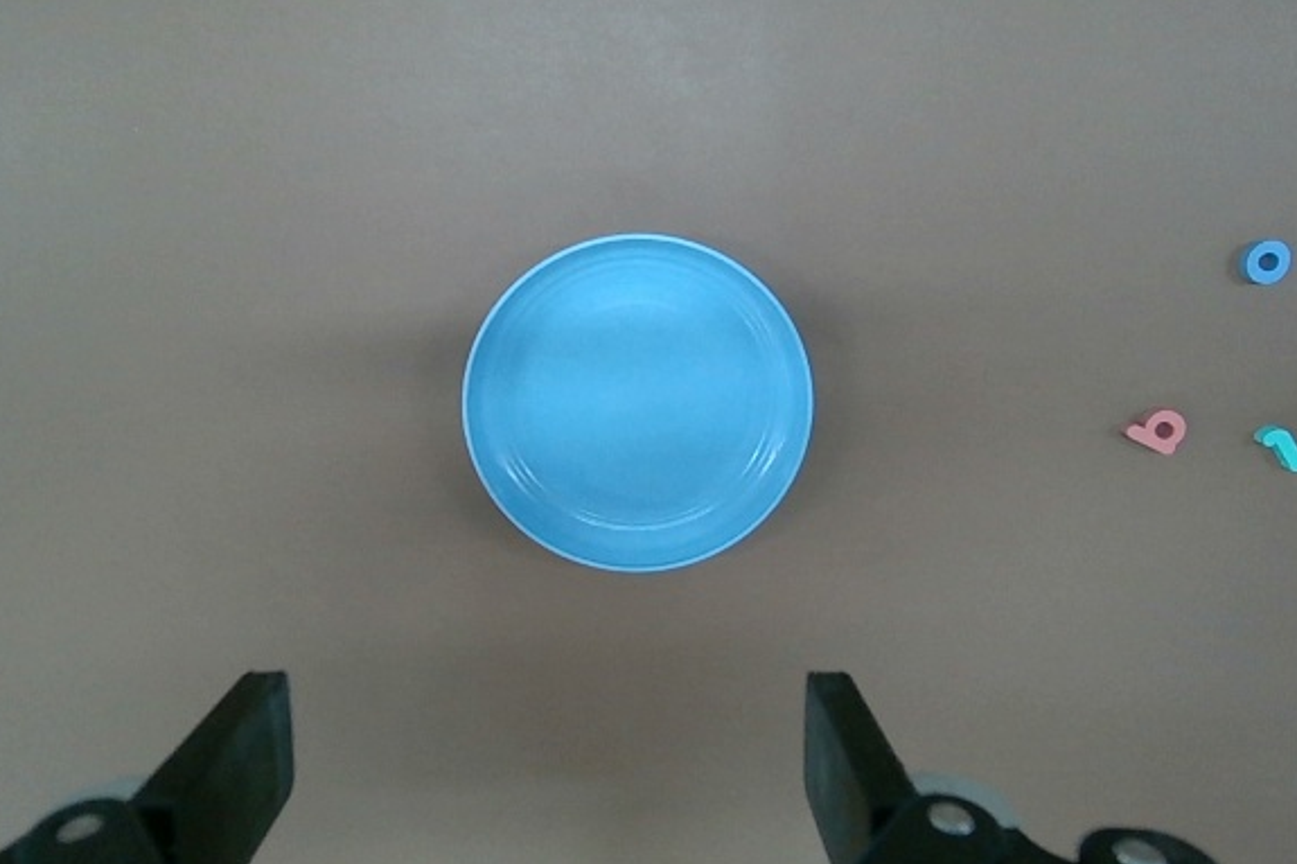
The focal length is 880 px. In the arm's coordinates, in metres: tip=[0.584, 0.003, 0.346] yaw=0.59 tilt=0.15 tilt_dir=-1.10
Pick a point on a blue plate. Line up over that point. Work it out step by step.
Blue plate: at (639, 382)
Where the gripper would land: (597, 323)
Gap right in the picture ≈ 0.024 m
Gap up in the picture ≈ -0.036 m
Picture right, in the arm's axes = (cos(yaw), sin(yaw)) = (cos(0.59), sin(0.59)) = (0.831, 0.556)
Picture up, in the arm's axes = (-sin(yaw), cos(yaw)) = (-0.556, 0.831)
Move = gap right × picture right + gap up × picture up = 0.024 × (0.831, 0.556) + (-0.036) × (-0.556, 0.831) = (0.040, -0.017) m
New position = tip + move = (0.584, 0.003) + (0.040, -0.017) = (0.624, -0.014) m
Length of the move = √(0.040² + (-0.017)²) = 0.043 m
Lined up already (within 0.02 m)? 0.043 ≥ 0.02, so no
